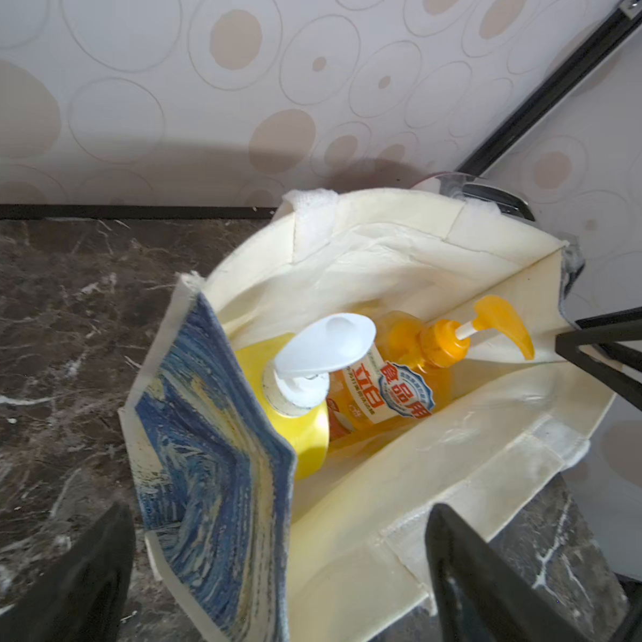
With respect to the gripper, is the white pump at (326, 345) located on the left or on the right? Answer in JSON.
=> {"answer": "right"}
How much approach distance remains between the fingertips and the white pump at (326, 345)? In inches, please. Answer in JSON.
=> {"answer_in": 2.9}
